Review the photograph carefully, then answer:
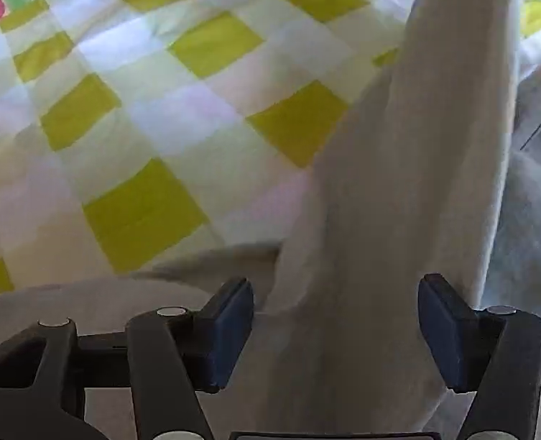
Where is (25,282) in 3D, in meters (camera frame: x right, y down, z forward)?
(-0.127, 0.035, 0.256)

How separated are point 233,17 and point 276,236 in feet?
0.681

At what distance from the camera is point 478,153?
0.148 metres

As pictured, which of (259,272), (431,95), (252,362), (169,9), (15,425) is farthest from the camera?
(169,9)

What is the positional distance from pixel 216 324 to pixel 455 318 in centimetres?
4.9

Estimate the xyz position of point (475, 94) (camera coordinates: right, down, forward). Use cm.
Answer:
(6.3, -3.8, 15.4)

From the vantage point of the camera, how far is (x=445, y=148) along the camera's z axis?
158mm

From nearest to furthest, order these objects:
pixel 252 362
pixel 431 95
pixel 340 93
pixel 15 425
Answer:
pixel 15 425 → pixel 431 95 → pixel 252 362 → pixel 340 93

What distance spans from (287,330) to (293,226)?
0.056 metres

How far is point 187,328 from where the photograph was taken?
0.344ft

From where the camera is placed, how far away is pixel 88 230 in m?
0.274

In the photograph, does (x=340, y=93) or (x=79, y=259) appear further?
(x=340, y=93)

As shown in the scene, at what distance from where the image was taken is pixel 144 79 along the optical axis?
355 millimetres

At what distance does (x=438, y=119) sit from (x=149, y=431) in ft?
0.431

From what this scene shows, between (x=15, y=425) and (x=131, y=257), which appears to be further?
(x=131, y=257)

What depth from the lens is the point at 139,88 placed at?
0.346 meters

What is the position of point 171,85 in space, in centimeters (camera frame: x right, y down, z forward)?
(-6.8, -8.8, 34.7)

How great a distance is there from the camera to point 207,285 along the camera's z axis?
0.794ft

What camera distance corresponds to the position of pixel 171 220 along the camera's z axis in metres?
0.271

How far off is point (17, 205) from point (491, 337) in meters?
0.276

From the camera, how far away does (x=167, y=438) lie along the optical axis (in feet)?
0.218

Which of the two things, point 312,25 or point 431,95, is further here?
point 312,25
